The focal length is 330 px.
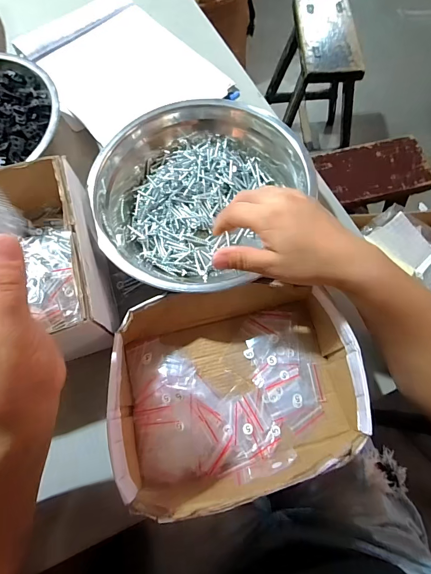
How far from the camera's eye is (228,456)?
0.322 m

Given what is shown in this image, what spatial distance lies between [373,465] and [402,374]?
0.244 m

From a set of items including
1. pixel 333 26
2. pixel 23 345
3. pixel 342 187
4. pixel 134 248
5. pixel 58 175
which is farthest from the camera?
pixel 333 26

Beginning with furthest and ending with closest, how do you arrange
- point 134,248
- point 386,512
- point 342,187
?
1. point 342,187
2. point 386,512
3. point 134,248

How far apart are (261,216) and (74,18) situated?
555 mm

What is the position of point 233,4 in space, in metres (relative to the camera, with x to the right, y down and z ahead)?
(0.069, -1.072, 1.236)

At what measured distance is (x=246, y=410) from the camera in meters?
0.336

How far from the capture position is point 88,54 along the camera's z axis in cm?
53.8

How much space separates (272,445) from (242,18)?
5.133 feet

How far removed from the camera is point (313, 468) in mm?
269

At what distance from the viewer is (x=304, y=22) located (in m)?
0.983

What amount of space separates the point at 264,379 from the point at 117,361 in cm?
15.3

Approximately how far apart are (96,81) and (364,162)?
61.8 cm

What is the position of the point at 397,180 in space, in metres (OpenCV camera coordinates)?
(0.431, -0.251, 0.772)

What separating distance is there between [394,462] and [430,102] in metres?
1.645

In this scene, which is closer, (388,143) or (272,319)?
(272,319)

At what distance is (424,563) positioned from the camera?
17.25 inches

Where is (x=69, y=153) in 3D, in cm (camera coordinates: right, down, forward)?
(-21.2, -19.3, 47.3)

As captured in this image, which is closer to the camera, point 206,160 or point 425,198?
point 206,160

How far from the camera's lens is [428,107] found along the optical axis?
1.493 m

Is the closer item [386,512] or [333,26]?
[386,512]

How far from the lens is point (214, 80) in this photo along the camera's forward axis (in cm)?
50.4

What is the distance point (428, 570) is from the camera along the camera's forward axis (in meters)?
0.432
